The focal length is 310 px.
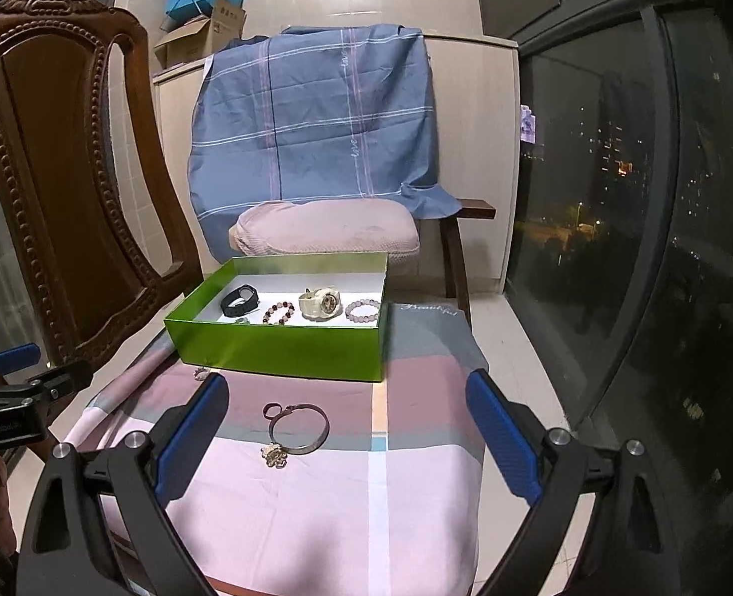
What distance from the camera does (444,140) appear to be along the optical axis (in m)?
1.031

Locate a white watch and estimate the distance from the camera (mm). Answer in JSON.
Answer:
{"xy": [322, 303], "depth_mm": 435}

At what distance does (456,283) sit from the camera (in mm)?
1035

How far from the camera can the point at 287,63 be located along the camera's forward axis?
873 millimetres

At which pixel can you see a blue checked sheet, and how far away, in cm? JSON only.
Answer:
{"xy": [314, 115], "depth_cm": 98.0}

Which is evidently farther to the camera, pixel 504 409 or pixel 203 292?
pixel 203 292

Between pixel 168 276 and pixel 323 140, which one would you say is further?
pixel 323 140

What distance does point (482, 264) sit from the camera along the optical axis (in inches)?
50.45

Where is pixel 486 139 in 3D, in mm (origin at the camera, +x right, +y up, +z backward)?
(473, 607, -1013)

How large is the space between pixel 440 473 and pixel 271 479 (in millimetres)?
147

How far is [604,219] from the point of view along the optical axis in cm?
61.7

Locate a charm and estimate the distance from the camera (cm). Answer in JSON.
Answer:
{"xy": [298, 433], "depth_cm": 27.5}

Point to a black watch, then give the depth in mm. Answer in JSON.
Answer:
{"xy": [240, 301], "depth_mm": 503}

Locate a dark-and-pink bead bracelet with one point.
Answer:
(278, 315)

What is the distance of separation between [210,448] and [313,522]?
0.429ft

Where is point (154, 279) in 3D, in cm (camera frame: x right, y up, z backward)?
(-30.3, 2.4, -36.4)

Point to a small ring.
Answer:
(202, 373)

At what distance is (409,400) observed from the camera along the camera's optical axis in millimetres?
304

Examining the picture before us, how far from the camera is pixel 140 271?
33.9 cm

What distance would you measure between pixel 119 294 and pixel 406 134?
3.330ft

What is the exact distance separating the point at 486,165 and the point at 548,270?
46.8cm

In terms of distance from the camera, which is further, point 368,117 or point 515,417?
point 368,117

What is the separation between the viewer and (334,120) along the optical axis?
99.2 centimetres
